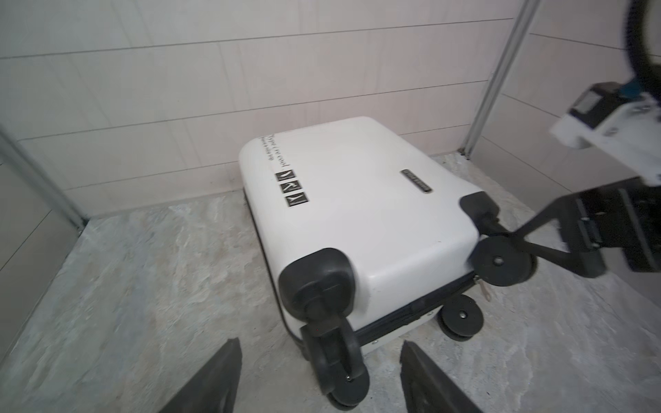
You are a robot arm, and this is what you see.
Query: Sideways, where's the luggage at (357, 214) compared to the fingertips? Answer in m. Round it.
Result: right 0.05 m
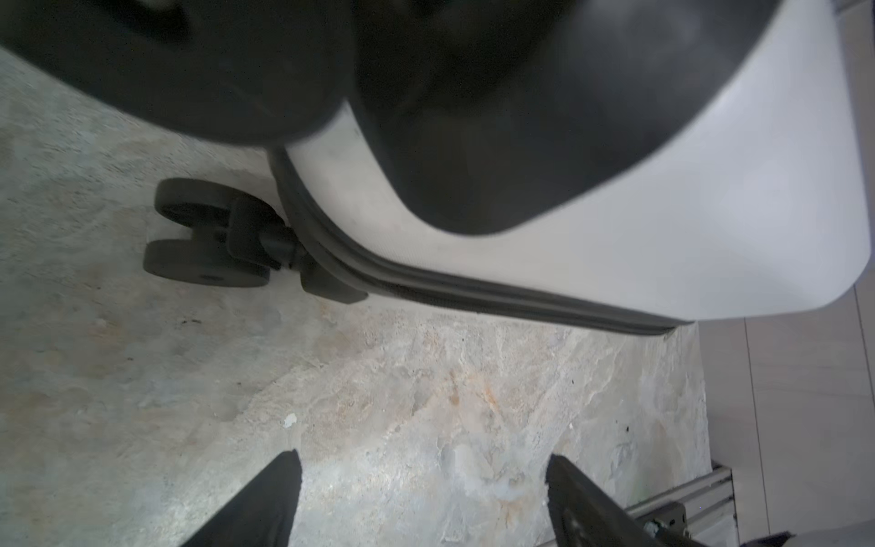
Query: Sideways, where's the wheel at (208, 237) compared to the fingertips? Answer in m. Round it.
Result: left 0.11 m
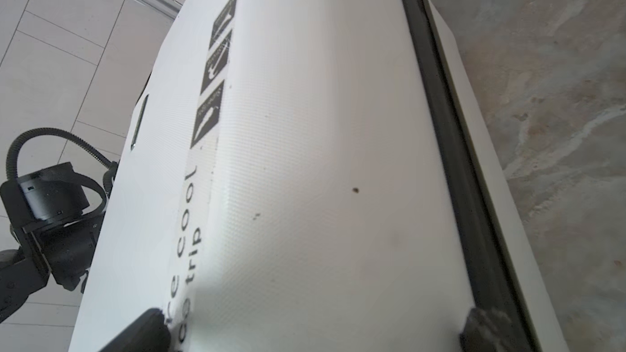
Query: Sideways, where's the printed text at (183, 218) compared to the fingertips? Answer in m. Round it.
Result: left 0.04 m
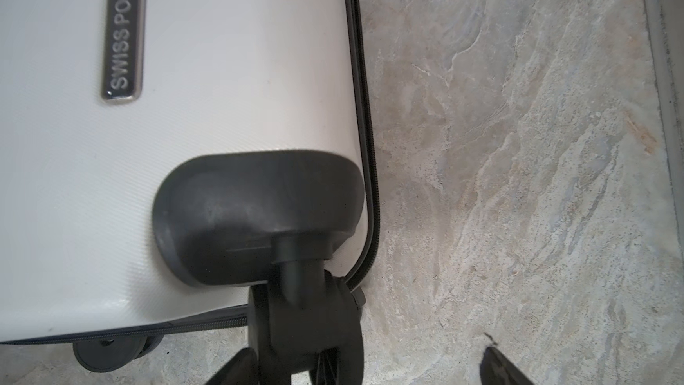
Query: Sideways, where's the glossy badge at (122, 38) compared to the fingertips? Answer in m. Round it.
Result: left 0.10 m
